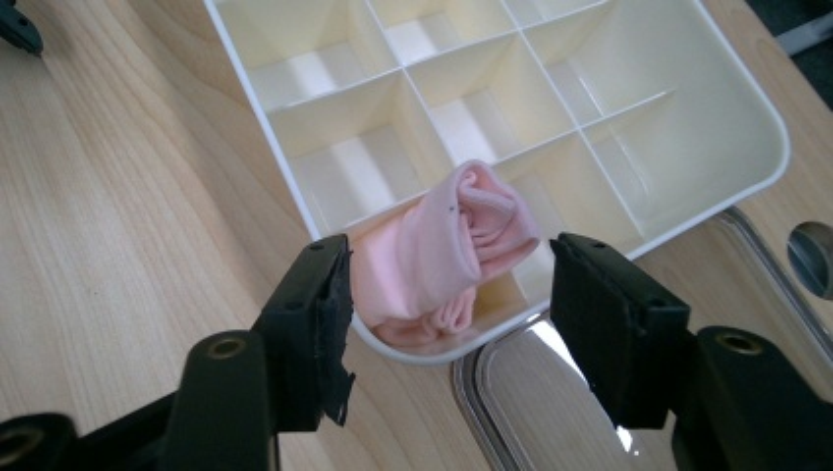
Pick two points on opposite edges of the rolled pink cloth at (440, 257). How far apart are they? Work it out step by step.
Actual size ≈ 4.6 cm
Edge pixels: (407, 210), (473, 303)
Apparent size = √((473 − 407)² + (303 − 210)²) = 114 px
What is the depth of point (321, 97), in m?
0.181
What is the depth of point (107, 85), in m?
0.217
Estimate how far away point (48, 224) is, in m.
0.196
